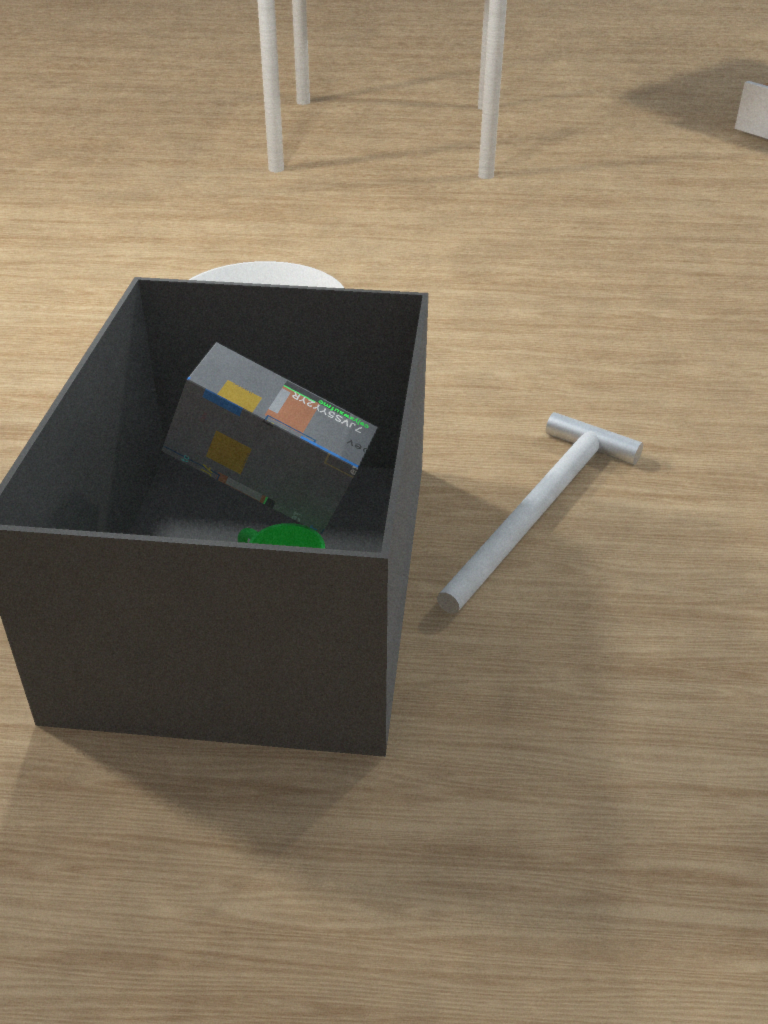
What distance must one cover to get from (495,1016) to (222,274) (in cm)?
106.6

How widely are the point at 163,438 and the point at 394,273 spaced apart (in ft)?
1.77

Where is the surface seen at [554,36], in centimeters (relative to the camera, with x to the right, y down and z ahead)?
(42.7, -119.1, 257.4)

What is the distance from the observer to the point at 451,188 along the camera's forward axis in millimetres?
1803

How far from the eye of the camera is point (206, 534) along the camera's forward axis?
1067mm

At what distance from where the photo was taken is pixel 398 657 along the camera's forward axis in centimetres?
93.9

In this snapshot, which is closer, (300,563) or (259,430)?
(300,563)

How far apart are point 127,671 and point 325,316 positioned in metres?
0.42

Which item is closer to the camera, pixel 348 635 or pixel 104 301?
pixel 348 635

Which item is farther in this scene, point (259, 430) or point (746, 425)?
point (746, 425)

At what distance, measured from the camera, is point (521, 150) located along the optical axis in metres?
1.95

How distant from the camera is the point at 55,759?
2.783ft

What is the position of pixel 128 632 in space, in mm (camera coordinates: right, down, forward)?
(-196, 93, 789)

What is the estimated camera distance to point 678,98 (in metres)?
2.20

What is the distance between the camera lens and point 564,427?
1192mm

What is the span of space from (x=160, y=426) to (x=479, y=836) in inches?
23.38

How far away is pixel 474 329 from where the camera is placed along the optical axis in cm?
141.3

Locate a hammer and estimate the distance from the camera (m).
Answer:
(537, 502), 1.078 m
